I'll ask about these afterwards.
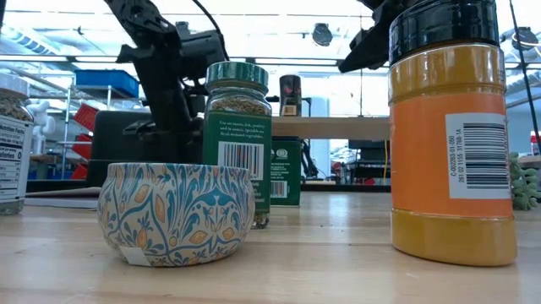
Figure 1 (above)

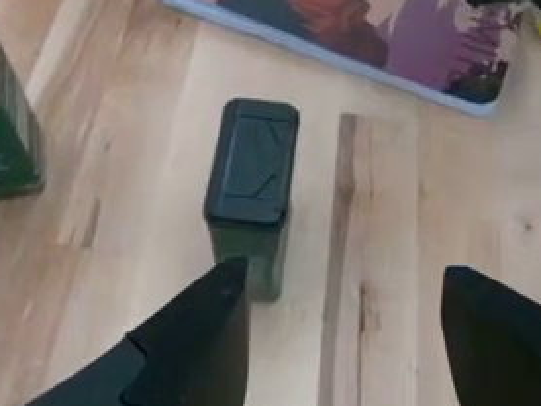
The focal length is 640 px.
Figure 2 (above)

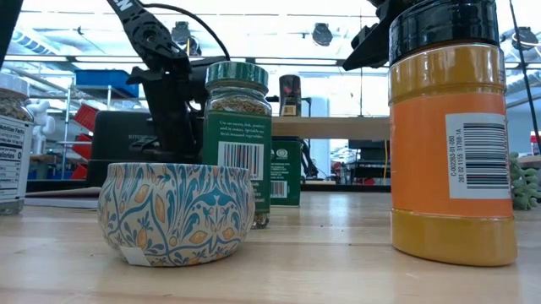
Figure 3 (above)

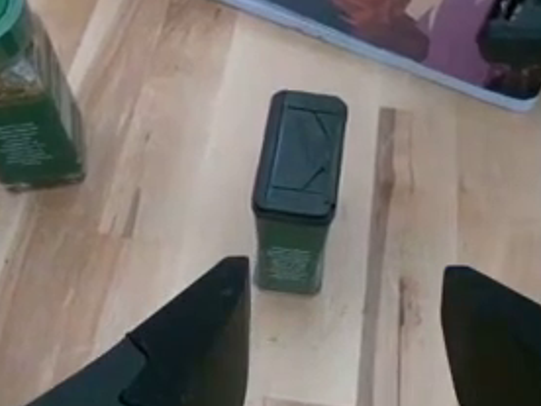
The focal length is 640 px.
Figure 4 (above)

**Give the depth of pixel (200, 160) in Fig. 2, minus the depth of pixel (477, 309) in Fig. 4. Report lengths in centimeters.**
25.4cm

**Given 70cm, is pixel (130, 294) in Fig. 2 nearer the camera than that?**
yes

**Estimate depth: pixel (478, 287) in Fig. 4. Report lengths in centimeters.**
9.2cm

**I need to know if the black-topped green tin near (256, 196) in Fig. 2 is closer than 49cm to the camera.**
yes

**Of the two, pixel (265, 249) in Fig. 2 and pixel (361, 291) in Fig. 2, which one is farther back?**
pixel (361, 291) in Fig. 2

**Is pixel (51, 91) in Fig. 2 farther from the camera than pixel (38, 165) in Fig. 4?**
yes

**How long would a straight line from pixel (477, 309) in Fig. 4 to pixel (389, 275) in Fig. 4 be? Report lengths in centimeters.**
22.3cm

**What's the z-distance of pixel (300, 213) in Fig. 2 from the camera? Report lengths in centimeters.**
32.9cm

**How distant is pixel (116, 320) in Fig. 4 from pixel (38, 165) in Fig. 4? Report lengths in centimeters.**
8.4cm

